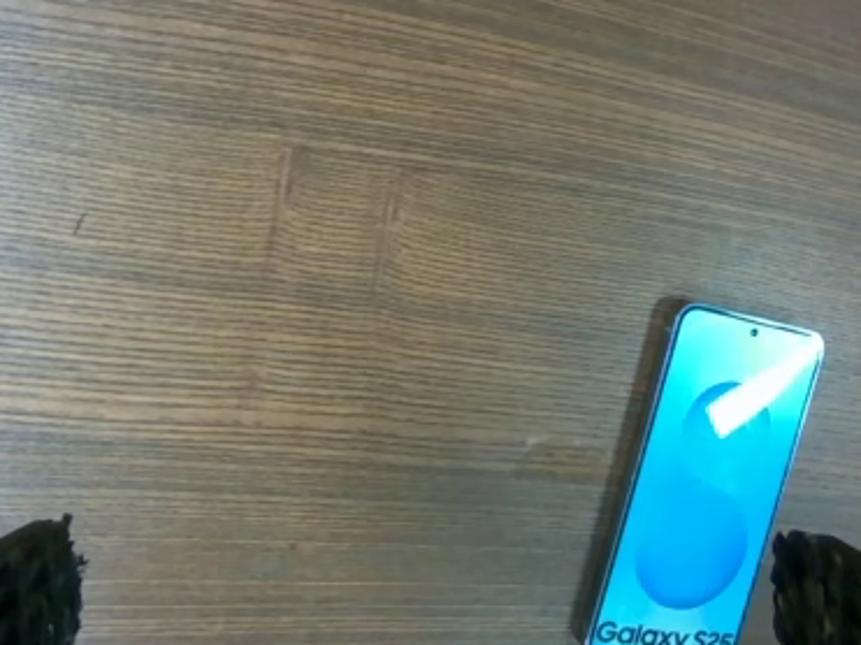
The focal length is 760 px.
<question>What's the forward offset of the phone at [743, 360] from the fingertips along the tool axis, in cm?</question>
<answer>18.4</answer>
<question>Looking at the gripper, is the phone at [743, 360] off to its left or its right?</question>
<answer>right</answer>
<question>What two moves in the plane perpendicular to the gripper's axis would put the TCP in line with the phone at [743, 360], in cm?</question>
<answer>11.8 to the right, 7.8 down</answer>
